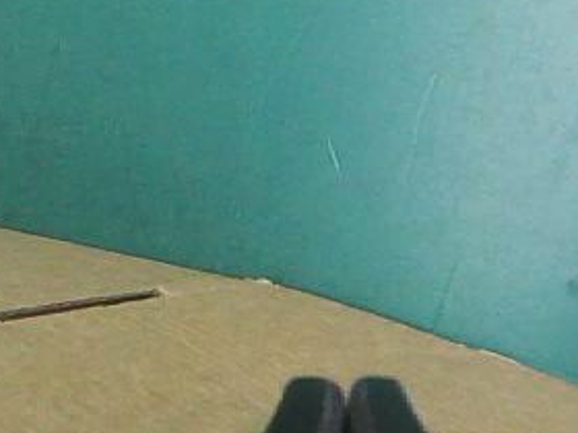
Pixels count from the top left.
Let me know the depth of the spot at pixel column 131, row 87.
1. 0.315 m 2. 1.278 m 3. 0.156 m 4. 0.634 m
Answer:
1
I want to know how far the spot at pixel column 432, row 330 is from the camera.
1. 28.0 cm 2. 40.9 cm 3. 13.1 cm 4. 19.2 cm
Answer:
1
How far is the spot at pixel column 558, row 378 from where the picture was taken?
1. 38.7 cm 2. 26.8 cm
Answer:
2
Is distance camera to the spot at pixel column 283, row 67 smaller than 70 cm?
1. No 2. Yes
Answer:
2
